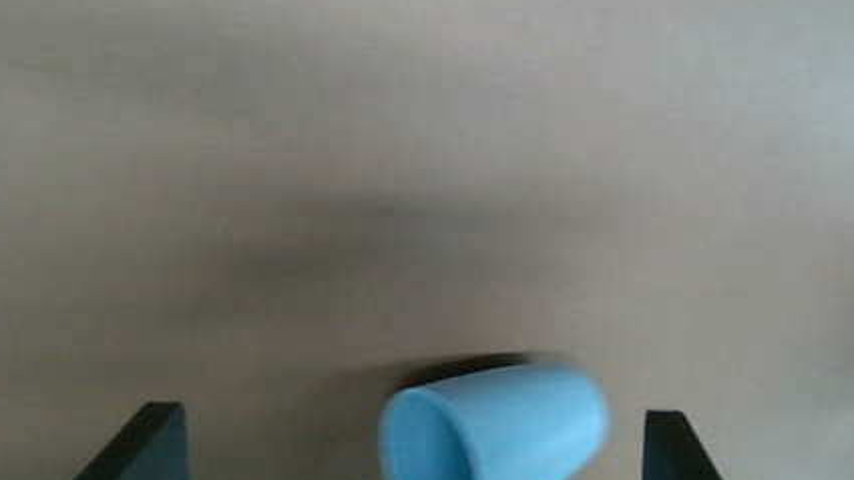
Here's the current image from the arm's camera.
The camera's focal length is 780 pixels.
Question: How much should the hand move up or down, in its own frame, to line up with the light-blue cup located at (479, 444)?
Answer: 8.5cm down

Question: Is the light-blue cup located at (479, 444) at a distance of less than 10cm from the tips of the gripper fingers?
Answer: No

